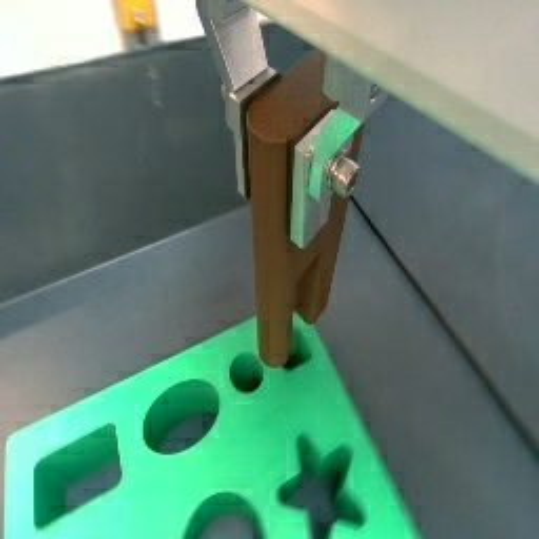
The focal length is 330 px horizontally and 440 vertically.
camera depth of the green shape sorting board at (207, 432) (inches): 10.7
